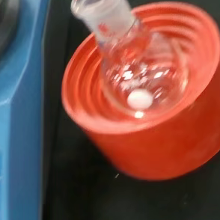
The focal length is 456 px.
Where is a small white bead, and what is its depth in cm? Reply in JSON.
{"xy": [138, 99], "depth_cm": 23.7}
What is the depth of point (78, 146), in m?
0.290
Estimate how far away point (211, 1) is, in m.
0.335
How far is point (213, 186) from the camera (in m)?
0.242
